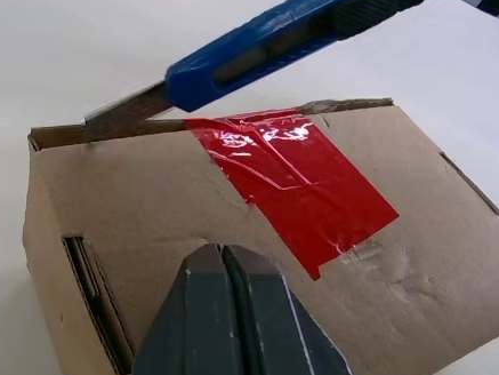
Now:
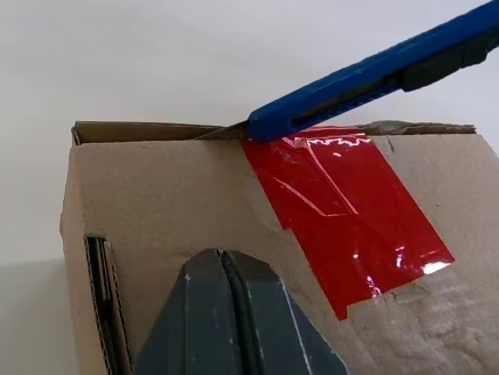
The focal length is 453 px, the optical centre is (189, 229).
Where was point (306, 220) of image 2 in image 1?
moved
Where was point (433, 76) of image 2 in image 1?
moved
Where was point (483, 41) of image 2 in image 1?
moved
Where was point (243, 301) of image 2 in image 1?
on the gripper
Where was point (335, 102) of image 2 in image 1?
moved
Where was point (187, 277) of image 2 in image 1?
on the gripper
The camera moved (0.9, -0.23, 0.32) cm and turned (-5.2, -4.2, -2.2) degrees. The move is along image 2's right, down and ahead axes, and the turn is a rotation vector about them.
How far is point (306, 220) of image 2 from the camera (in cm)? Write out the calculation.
In image 1: it moved, so can't triangulate
Depth by eye ~ 11.6 cm
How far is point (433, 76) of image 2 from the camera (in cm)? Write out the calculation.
In image 1: it moved, so can't triangulate
Depth by eye ~ 11.2 cm
